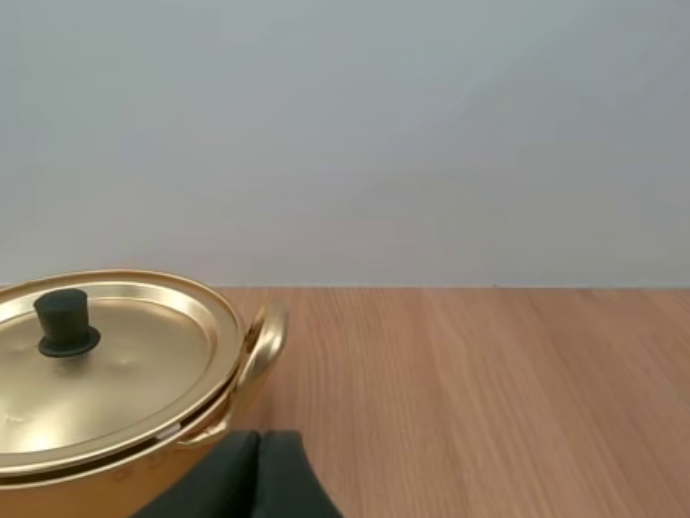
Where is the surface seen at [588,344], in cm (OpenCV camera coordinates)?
(16.9, 6.0, 42.1)

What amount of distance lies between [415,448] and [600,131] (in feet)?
0.900

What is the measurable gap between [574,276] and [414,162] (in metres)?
0.165

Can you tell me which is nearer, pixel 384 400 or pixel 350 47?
pixel 384 400

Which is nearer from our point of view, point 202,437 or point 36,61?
point 202,437

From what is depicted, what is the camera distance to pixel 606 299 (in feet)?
1.582

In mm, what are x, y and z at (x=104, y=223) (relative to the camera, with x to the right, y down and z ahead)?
(-192, -28, 480)

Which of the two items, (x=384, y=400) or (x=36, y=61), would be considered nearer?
(x=384, y=400)

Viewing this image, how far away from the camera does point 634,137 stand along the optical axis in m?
0.450

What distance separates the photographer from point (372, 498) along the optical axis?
29.0cm

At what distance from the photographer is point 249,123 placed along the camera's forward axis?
1.463ft

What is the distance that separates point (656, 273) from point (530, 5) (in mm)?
236

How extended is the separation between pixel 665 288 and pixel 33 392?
0.470m

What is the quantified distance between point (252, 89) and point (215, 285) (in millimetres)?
163

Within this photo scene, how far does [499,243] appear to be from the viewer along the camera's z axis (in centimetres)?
48.6

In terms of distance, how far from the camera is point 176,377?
10.23 inches

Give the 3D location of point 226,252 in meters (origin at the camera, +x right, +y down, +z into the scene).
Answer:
(-0.097, -0.005, 0.491)

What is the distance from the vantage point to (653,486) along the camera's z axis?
0.299m

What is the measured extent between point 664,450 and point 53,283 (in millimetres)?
349

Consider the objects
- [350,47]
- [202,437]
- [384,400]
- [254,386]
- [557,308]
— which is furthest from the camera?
[557,308]

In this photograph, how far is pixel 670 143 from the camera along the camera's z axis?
45.2cm

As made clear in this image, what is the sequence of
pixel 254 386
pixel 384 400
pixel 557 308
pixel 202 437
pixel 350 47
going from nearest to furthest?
pixel 202 437
pixel 254 386
pixel 384 400
pixel 350 47
pixel 557 308

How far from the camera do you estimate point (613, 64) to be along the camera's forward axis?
42.9cm
